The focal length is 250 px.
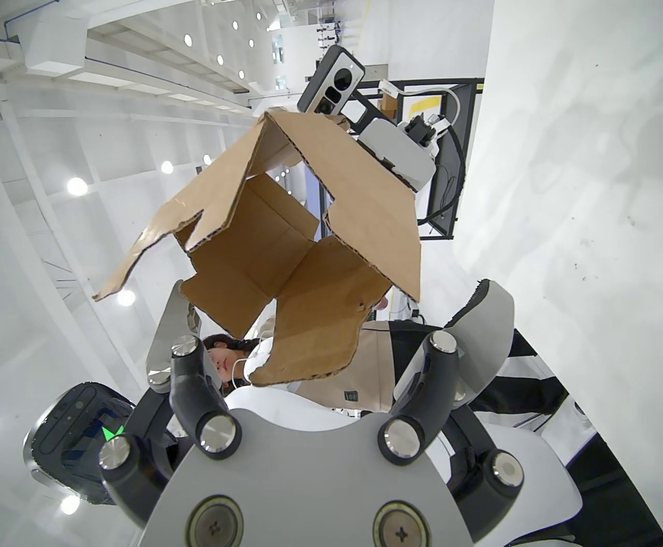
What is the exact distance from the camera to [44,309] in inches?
93.44

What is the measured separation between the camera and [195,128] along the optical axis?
444.1 cm

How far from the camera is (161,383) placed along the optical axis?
8.3 cm

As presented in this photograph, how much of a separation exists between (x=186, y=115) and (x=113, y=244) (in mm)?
2599

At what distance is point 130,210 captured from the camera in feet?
11.126

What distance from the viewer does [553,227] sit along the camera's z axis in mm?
353

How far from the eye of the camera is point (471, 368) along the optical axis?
0.279ft

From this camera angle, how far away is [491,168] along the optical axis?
0.505 metres

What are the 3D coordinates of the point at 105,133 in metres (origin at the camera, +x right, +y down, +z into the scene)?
(-2.726, -1.709, 3.057)

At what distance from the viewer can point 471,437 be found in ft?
0.254

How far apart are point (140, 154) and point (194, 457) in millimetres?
4601

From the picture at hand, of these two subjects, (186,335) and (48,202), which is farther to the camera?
(48,202)

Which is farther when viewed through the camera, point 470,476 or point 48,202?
point 48,202

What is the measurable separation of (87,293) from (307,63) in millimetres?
5387

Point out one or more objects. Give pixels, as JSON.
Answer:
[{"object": "carton", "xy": [356, 207]}]

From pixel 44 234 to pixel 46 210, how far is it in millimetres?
254

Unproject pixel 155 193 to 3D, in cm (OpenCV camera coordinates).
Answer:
(-248.6, -109.8, 375.1)

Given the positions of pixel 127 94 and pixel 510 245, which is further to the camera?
pixel 127 94
